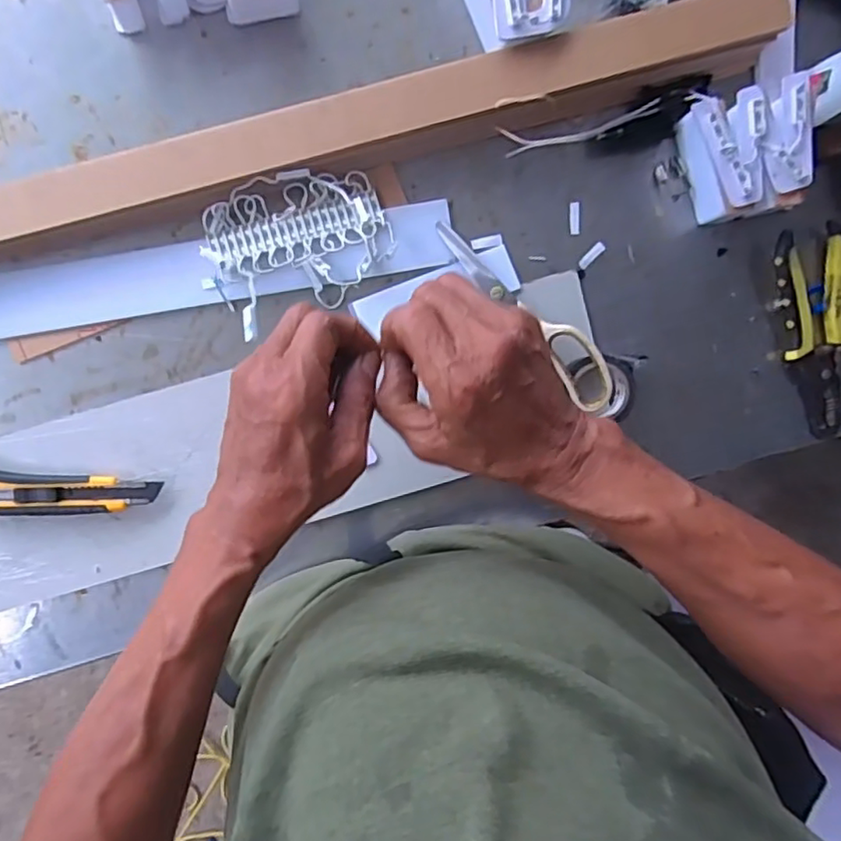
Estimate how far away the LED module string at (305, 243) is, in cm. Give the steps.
Endpoints: (213, 278), (382, 207)
Physical span ~ 14.3 cm
Span in the image = sqrt((382 - 213)**2 + (278 - 207)**2) = 183 px
Focal length ~ 620 px
Distance = focal length * physical span / span in the image = 620 * 14.3 / 183 = 48.4 cm
